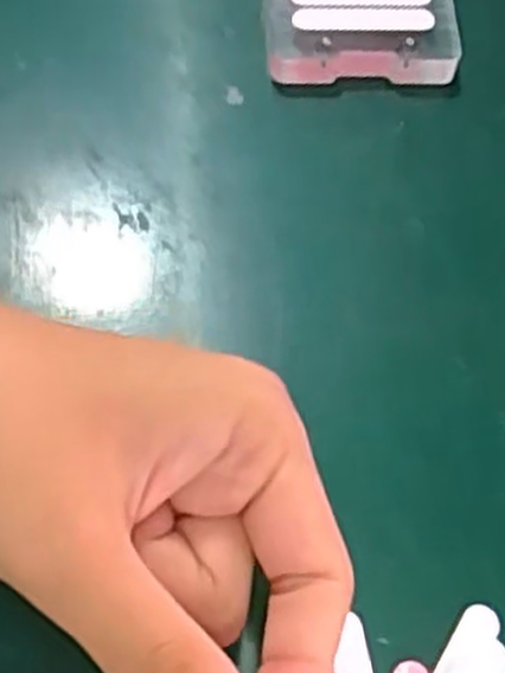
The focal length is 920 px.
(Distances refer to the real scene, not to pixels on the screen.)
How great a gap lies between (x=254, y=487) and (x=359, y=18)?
0.688 feet

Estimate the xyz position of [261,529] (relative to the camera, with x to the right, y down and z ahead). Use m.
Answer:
(0.002, 0.043, 0.204)

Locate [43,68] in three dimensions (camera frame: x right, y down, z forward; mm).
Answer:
(-79, -100, 347)

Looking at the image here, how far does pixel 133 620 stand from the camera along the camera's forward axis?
0.18 meters

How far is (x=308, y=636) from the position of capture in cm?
19.6

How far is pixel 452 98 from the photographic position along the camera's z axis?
0.35m

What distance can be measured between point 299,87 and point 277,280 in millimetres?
77

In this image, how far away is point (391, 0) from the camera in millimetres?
350

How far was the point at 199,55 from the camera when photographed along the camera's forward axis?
13.43 inches

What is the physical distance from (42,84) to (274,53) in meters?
0.09

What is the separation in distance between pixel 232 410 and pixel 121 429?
0.99 inches

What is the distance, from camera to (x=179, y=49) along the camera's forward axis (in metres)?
0.34

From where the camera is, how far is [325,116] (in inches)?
13.29

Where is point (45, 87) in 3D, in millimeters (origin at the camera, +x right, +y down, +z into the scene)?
(-77, -92, 343)

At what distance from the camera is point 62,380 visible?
0.20 meters

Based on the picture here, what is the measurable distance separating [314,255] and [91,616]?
0.17 meters

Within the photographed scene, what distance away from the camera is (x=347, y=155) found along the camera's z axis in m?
0.33
